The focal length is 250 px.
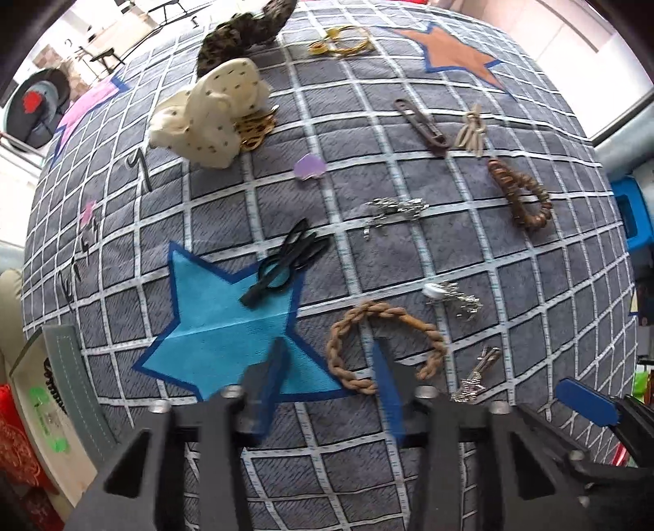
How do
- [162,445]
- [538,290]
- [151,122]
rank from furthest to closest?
[538,290] → [151,122] → [162,445]

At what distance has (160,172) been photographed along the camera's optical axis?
5.42 inches

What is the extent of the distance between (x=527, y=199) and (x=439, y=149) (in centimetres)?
7.8

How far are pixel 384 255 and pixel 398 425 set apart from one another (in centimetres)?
8.7

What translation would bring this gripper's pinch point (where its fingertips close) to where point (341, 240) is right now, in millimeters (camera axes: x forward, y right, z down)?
(2, 7, -55)

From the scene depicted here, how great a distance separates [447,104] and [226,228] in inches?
7.32

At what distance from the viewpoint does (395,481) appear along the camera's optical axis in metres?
0.12

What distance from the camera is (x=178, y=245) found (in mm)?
132

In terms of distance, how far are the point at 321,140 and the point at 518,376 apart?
0.20 metres

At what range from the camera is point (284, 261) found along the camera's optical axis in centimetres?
12.9

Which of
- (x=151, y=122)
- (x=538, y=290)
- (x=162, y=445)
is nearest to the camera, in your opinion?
(x=162, y=445)

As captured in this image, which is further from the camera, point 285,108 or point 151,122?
point 285,108

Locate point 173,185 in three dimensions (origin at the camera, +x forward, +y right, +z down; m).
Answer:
(0.137, -0.104, -0.063)

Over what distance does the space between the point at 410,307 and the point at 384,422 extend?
2.58 inches

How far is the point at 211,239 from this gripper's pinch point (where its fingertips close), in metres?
0.09

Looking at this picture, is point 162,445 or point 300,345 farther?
point 300,345

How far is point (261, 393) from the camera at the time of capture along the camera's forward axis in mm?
77

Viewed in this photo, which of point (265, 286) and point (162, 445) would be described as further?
point (265, 286)

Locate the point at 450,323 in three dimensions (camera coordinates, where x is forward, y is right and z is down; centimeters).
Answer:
(12.8, 6.7, 2.5)

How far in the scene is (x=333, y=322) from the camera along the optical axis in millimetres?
127

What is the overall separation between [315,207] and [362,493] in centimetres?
17.6

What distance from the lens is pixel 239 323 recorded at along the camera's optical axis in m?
0.13

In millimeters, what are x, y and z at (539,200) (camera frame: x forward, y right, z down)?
(125, 148, -55)

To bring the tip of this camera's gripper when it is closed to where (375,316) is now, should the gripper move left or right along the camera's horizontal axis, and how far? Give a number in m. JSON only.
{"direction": "right", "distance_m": 0.024}

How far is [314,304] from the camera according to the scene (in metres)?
0.13

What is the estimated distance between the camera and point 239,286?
0.13 m

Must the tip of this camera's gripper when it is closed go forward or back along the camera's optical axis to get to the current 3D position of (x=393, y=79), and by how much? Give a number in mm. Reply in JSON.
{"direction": "forward", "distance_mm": 19}
